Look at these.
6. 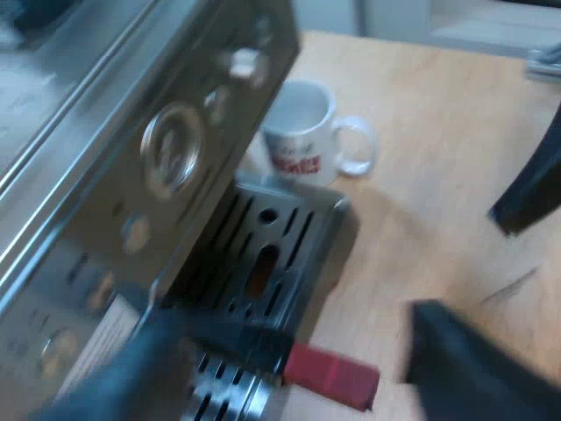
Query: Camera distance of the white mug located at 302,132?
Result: 50.9 cm
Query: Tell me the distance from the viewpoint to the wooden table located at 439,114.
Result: 61.9 cm
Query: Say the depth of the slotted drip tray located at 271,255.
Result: 48.2 cm
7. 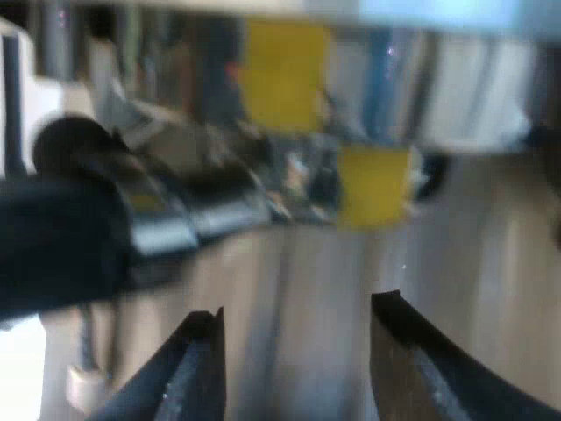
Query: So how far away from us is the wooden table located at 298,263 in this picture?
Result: 19.8 cm
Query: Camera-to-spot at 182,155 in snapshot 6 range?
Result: 26.0 cm
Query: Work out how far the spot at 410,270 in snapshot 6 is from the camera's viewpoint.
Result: 51.1 cm
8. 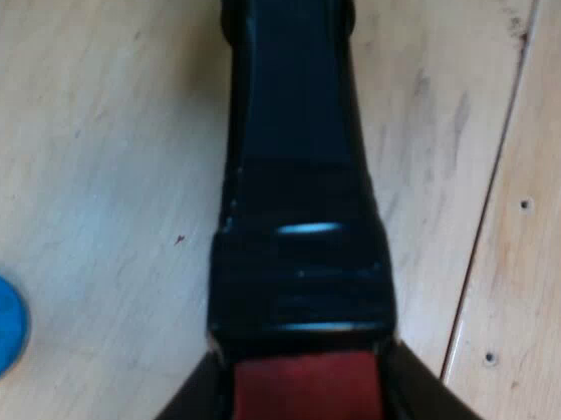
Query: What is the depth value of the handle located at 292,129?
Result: 9.7 cm
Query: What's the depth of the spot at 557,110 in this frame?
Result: 28.7 cm
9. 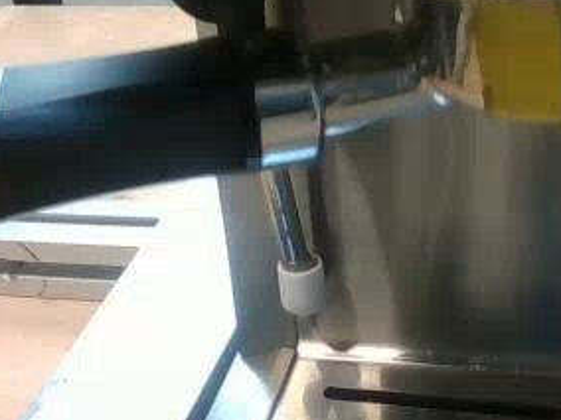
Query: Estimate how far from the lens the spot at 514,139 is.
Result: 30.0 cm
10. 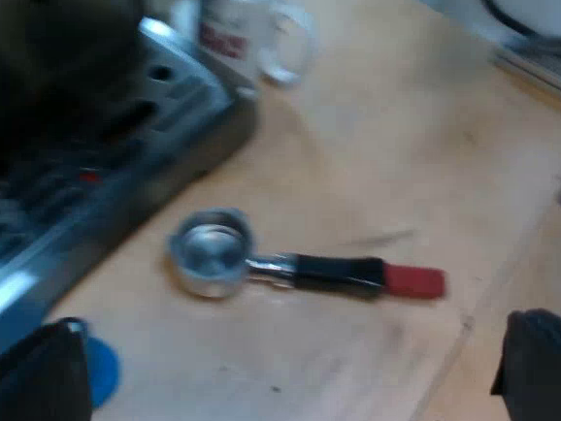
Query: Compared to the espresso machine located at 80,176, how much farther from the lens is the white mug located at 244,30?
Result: 10.4 cm
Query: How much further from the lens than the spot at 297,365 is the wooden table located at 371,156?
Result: 12.8 cm
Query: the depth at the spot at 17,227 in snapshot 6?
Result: 18.4 cm
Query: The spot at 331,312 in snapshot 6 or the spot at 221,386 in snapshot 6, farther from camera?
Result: the spot at 331,312 in snapshot 6
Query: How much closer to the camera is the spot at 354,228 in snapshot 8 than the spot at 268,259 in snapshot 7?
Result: 11.0 cm
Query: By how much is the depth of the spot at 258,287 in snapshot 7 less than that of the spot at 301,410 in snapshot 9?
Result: 13.4 cm
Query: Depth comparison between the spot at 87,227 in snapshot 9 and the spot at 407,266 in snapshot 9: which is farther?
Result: the spot at 87,227 in snapshot 9
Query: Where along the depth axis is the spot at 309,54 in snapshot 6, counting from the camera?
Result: 72.0 cm
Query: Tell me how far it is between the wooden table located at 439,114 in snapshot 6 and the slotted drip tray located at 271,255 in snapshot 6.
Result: 28.0 cm
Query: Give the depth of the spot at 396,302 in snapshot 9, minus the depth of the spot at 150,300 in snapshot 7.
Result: 13.4 cm
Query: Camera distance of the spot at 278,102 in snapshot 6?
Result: 56.2 cm
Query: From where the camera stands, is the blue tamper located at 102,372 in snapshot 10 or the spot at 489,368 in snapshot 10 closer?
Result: the blue tamper located at 102,372 in snapshot 10
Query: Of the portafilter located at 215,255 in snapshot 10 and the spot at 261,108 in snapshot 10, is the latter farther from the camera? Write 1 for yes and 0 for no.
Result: 1
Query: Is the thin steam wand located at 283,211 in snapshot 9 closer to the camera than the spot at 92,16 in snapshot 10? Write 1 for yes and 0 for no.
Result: 1
